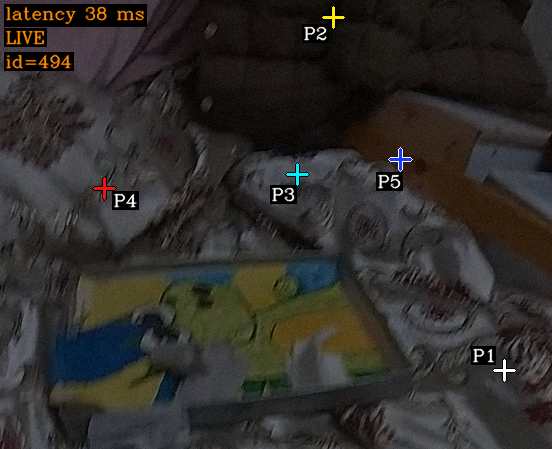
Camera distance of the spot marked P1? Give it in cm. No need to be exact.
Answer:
57 centimetres
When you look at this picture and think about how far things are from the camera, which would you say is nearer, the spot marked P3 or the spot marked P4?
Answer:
The spot marked P4
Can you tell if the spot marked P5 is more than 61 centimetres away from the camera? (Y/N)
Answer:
Y
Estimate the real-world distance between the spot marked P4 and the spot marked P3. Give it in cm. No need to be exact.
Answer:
31 centimetres
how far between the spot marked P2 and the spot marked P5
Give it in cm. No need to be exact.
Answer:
29 centimetres
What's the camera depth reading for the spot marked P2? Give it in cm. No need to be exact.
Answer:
97 centimetres
